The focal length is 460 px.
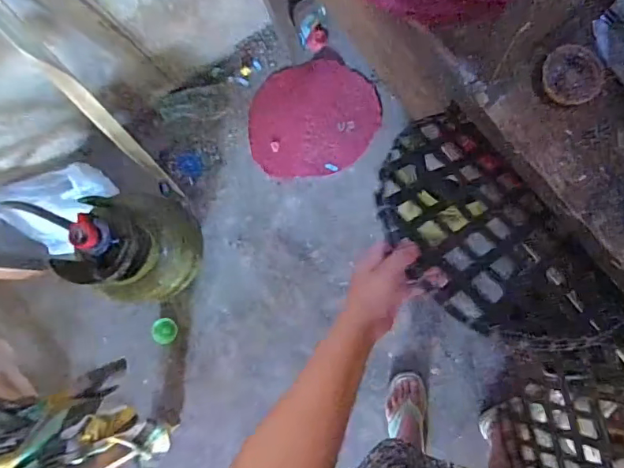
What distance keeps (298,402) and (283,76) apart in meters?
1.084

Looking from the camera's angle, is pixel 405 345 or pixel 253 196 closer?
pixel 405 345

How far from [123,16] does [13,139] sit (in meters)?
0.379

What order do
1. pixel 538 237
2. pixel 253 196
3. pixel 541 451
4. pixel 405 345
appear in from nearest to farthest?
1. pixel 538 237
2. pixel 541 451
3. pixel 405 345
4. pixel 253 196

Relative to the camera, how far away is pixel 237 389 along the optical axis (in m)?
1.245

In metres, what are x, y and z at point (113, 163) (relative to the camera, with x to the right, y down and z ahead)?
(-0.509, -0.187, 1.350)

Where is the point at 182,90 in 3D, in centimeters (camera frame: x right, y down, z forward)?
(-33.2, -38.5, 132.5)

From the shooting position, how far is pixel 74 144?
1282 millimetres

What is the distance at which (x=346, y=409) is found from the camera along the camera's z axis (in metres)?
0.431

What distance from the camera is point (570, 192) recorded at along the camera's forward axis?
1.453ft

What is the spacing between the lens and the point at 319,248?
125.5cm

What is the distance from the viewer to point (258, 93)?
1334 mm

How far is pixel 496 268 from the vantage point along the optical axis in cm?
51.5

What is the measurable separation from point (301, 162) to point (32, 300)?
0.808 metres

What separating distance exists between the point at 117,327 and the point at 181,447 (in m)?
0.396

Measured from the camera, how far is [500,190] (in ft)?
1.906

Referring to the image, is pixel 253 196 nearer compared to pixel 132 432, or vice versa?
pixel 132 432

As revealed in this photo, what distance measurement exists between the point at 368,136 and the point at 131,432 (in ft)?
2.895

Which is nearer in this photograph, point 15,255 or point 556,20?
point 556,20

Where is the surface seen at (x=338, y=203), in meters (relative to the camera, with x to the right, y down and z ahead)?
(0.079, -0.083, 1.249)

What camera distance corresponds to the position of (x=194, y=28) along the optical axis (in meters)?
1.200

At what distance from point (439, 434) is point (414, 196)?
2.674 feet

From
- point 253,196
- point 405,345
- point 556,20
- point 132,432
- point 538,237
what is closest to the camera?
point 556,20
